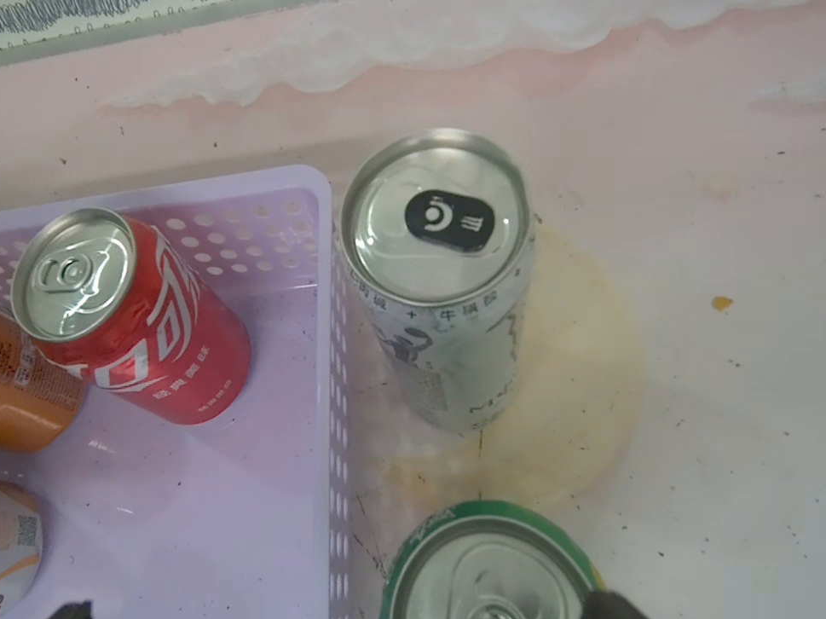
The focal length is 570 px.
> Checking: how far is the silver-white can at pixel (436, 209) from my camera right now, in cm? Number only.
16.3
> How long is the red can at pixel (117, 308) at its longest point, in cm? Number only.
11.7
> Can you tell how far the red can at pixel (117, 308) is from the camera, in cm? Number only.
21.5
